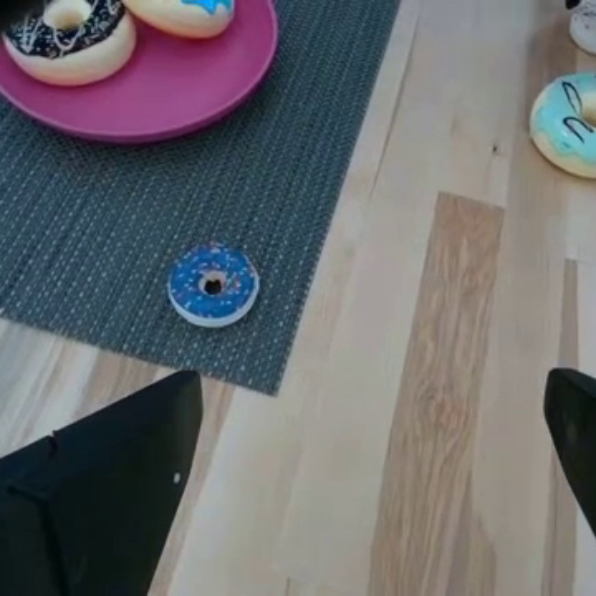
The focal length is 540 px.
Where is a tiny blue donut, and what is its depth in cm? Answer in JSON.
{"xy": [214, 282], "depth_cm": 30.7}
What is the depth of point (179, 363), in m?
0.293
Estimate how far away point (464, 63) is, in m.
0.416
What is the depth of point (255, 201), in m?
0.342
